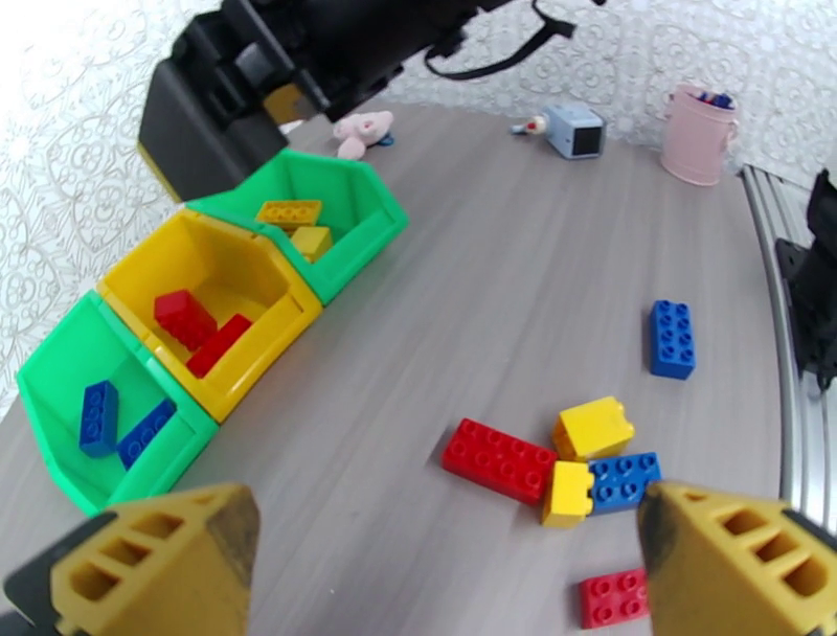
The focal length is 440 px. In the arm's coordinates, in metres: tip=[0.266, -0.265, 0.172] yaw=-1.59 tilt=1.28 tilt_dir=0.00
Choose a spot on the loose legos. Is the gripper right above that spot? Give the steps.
Loose legos: pixel (498, 461)
Going straight down, the gripper lands at: (458, 596)
Error right in the image: about 0.025 m
Error up in the image: about 0.081 m
Image right, in the arm's axes = (cos(yaw), sin(yaw)) = (cos(-1.59), sin(-1.59)) = (-0.019, -1.000)
Image up, in the arm's axes = (-sin(yaw), cos(yaw)) = (1.000, -0.019)
Move = error right * image right + error up * image up = 0.025 * (-0.019, -1.000) + 0.081 * (1.000, -0.019) = (0.081, -0.027) m
Goal = tip + move = (0.266, -0.265) + (0.081, -0.027) = (0.347, -0.292) m
Length of the move = sqrt(0.081^2 + (-0.027)^2) = 0.085 m
Lined up (within 0.02 m)? 0.085 >= 0.02, so no
